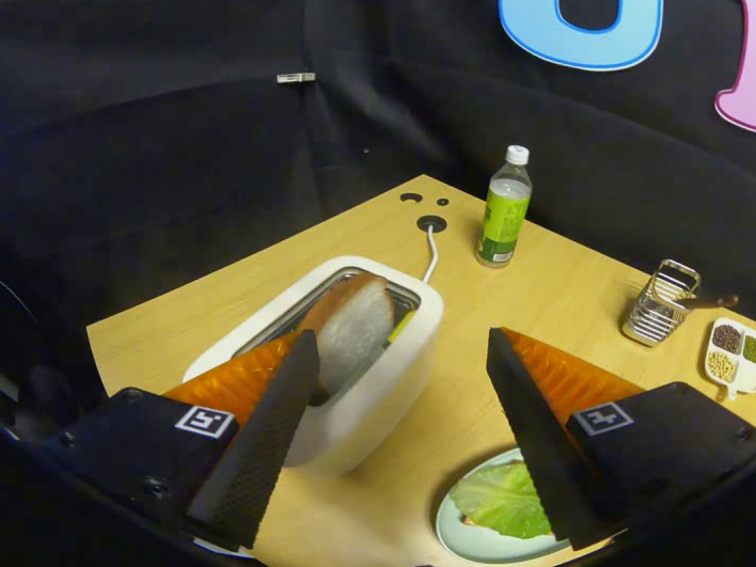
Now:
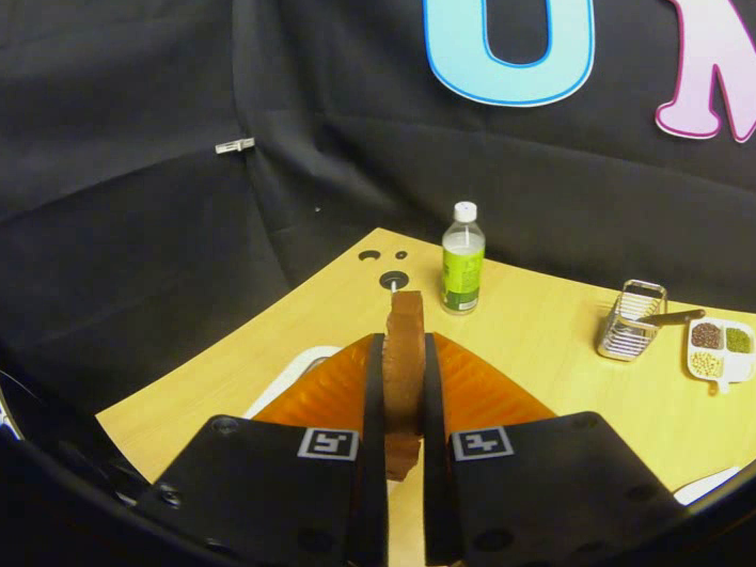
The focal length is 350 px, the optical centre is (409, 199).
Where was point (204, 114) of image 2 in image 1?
[271, 45]
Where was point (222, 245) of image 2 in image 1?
[265, 174]
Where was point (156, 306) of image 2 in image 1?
[184, 226]
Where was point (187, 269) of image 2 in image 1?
[224, 193]
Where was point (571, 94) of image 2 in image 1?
[636, 64]
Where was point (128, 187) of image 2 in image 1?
[182, 105]
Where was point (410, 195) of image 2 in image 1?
[460, 145]
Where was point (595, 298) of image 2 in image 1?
[626, 277]
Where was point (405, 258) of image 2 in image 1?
[446, 206]
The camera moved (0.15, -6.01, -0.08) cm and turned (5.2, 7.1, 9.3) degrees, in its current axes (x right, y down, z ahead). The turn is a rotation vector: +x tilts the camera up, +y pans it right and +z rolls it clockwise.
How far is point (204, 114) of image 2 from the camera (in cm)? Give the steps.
Same point in image 1: (271, 45)
Lens distortion: too large to triangulate
Depth ≈ 67.6 cm
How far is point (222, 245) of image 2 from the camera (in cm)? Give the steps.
Same point in image 1: (265, 174)
Lens distortion: too large to triangulate
Depth ≈ 75.6 cm
